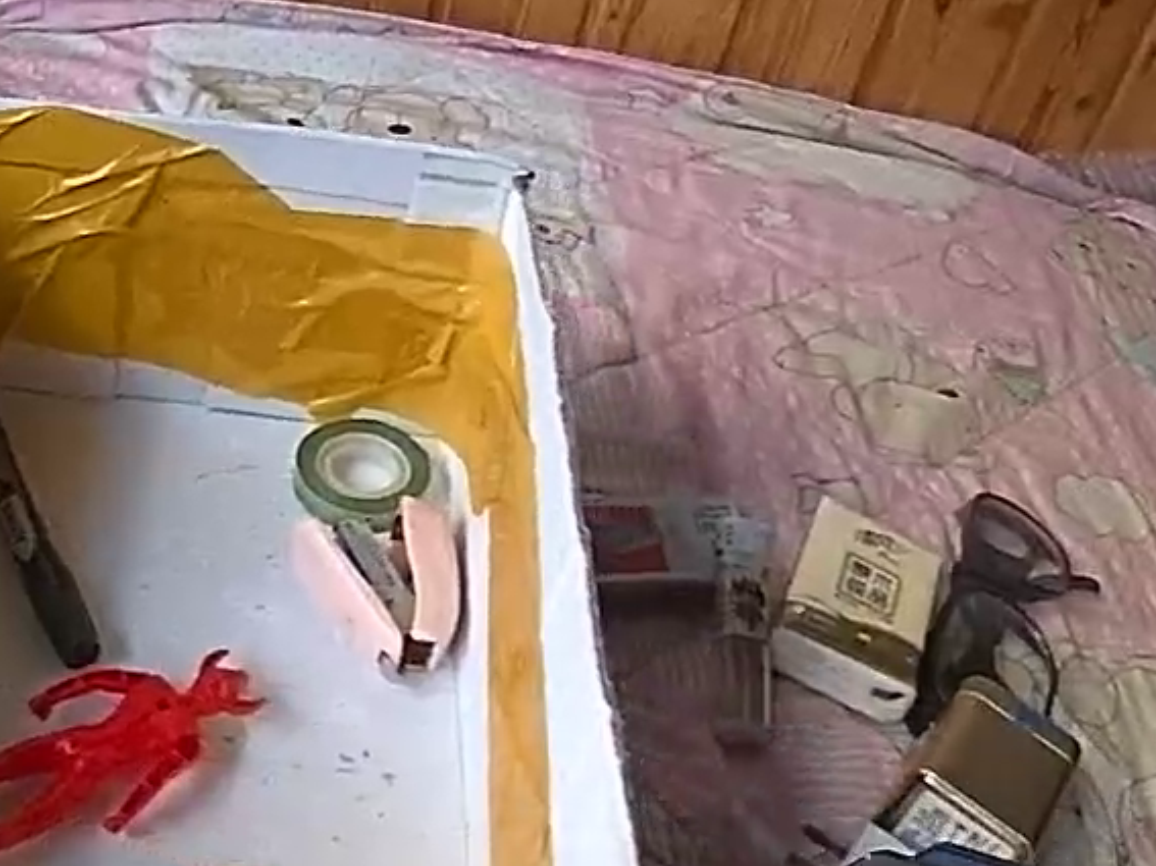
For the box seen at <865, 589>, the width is 54 mm.
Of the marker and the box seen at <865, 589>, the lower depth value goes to the marker.
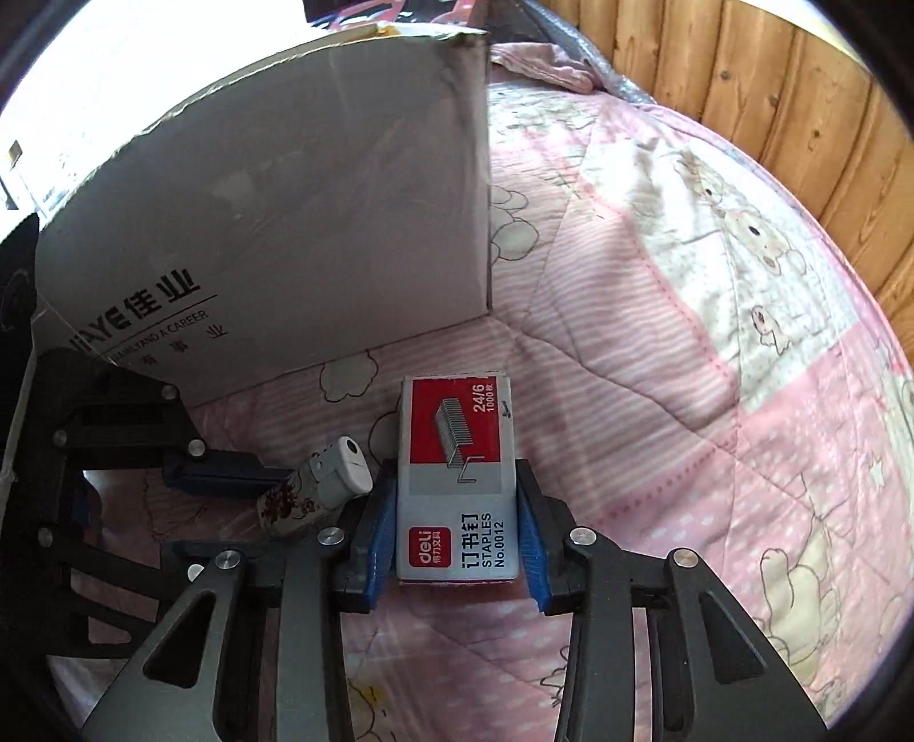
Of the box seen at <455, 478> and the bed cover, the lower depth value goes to the box.
